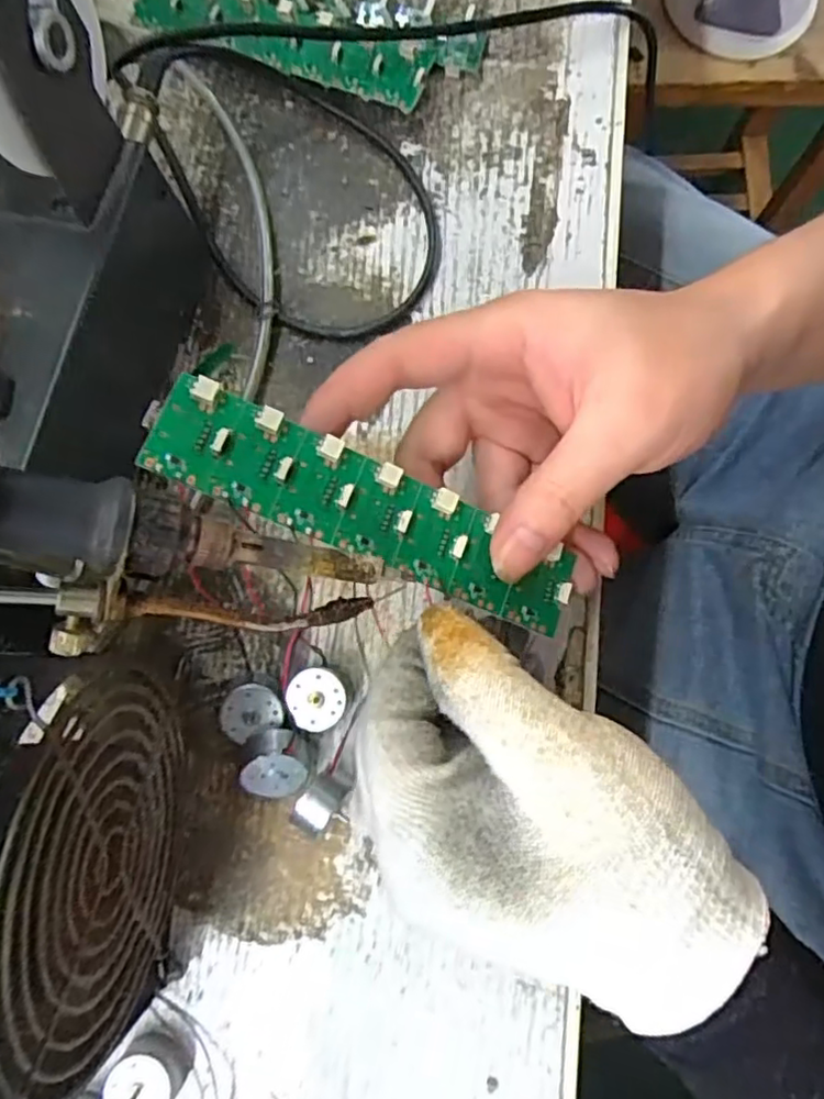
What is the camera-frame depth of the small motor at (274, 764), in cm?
25.6
